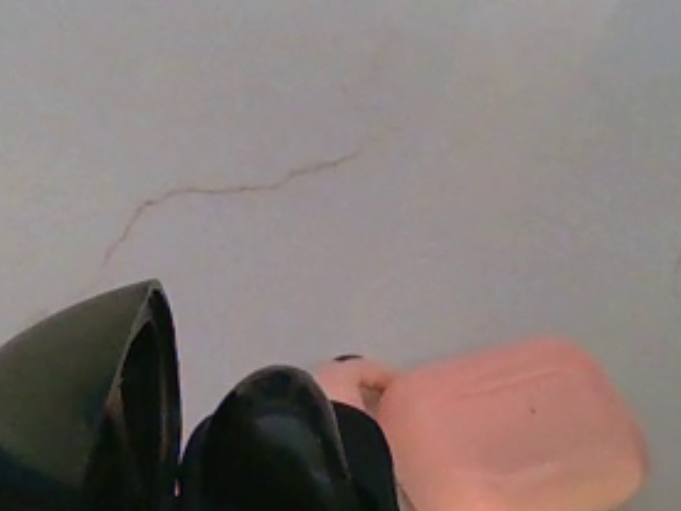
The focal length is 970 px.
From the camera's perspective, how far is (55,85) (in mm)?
281

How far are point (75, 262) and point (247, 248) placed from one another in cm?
4.6

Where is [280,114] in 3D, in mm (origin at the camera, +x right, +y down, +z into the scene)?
(-19, -42, 300)

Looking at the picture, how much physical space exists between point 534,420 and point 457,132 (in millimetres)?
129

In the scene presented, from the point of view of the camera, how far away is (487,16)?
37.5 centimetres

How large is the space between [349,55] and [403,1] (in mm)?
48

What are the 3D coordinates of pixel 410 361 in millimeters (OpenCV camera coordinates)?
(17, 27, 243)

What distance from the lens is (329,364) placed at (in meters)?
0.22

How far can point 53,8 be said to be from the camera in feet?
1.01

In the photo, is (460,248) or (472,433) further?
(460,248)

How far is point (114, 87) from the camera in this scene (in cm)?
28.7

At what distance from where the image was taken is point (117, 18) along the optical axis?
12.30 inches

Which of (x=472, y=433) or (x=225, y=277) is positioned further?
(x=225, y=277)

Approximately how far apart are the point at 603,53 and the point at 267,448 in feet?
1.07

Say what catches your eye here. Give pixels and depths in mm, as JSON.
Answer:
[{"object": "open black shell", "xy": [45, 509], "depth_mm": 64}]

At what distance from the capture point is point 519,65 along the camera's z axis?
35.6 centimetres

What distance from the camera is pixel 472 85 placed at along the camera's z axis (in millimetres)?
339

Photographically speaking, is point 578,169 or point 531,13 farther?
point 531,13
